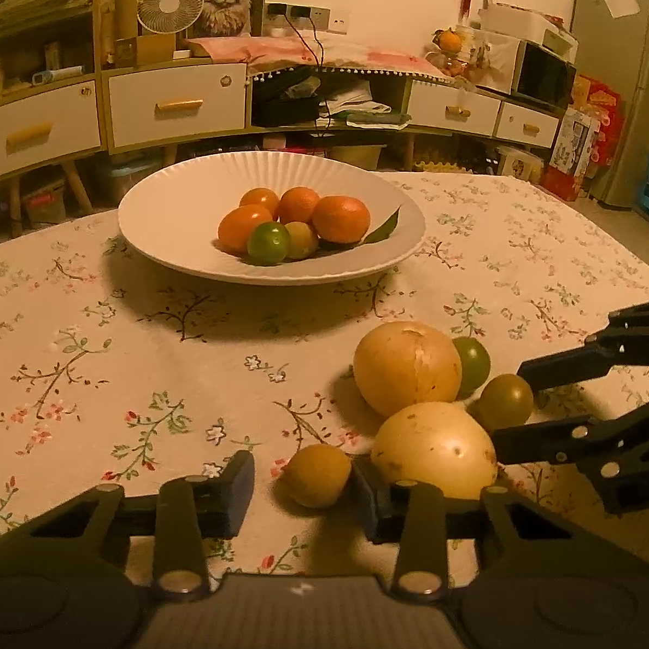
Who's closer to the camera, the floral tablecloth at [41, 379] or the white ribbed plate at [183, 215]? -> floral tablecloth
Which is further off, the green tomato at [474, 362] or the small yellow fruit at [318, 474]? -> green tomato
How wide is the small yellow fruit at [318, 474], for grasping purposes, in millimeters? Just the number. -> 23
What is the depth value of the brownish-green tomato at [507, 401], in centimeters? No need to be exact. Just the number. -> 18
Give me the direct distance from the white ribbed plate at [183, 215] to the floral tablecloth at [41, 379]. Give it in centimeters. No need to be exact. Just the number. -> 16
